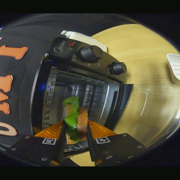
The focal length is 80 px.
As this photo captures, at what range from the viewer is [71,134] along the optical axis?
113 millimetres

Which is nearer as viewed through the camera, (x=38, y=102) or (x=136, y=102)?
(x=38, y=102)

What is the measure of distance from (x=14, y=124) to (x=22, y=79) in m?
0.40

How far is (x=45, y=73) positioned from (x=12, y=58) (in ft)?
1.82

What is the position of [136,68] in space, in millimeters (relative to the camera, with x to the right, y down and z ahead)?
(124, -65, 181)

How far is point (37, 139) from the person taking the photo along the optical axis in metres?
0.06

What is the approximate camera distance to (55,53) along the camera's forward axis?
0.09 m

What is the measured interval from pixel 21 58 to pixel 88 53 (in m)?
0.55

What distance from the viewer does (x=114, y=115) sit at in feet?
0.61

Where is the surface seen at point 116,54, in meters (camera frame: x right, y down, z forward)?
(0.092, -0.132, 0.240)

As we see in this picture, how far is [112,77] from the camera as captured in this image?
16.1 centimetres

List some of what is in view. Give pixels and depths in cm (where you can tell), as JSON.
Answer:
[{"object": "food", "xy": [76, 120]}, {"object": "toaster oven", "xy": [72, 72], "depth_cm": 12.6}, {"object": "small red lamp", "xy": [71, 44], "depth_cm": 10.5}, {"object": "light wooden table", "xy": [144, 75]}]

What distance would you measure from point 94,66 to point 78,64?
2.9cm

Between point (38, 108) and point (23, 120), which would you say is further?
point (23, 120)

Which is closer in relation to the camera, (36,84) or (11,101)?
(36,84)

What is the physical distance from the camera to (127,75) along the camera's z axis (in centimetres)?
19.9

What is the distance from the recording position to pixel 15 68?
353mm

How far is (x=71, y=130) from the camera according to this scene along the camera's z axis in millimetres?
115
